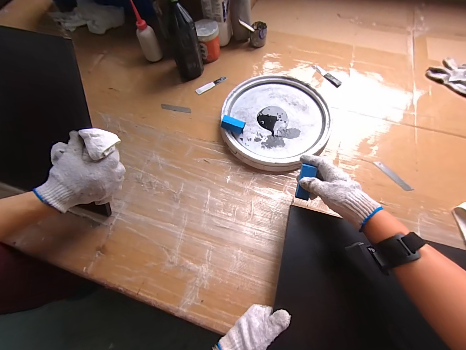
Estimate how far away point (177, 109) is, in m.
0.609
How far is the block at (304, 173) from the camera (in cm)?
40.0
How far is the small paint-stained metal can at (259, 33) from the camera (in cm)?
69.4
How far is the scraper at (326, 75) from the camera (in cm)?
63.3
